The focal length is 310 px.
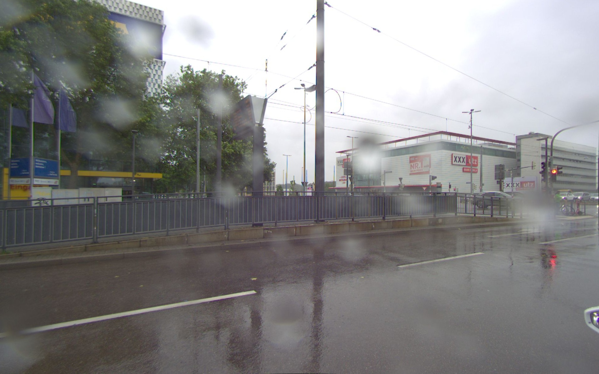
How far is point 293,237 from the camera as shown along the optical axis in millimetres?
8271

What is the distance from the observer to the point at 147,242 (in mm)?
6931

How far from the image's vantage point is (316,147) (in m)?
9.95

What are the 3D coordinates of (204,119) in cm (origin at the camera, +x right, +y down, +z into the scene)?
(-1130, -782, 3578)

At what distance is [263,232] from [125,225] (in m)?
3.27

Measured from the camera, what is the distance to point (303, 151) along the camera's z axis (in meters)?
37.0

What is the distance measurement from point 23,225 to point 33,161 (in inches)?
986

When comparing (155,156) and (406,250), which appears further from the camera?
(155,156)

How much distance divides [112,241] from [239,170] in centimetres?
3250

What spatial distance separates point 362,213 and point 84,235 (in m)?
7.68

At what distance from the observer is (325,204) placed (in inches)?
378

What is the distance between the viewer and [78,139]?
3155 centimetres

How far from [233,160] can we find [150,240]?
1174 inches

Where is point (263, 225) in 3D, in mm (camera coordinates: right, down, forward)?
(-1064, 948, 8467)

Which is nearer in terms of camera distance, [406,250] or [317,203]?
[317,203]

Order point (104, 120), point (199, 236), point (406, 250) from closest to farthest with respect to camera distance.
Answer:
point (199, 236), point (406, 250), point (104, 120)

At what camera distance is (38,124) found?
29599 millimetres

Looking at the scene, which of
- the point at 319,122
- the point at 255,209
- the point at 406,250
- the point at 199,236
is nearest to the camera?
the point at 199,236

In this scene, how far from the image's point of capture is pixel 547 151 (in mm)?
20607

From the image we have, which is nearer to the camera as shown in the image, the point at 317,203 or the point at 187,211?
the point at 187,211

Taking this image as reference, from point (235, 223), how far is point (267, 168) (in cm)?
4982

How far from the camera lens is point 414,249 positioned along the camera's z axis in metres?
11.7

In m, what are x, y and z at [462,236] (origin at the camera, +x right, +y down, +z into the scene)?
(6.94, 1.94, 13.24)
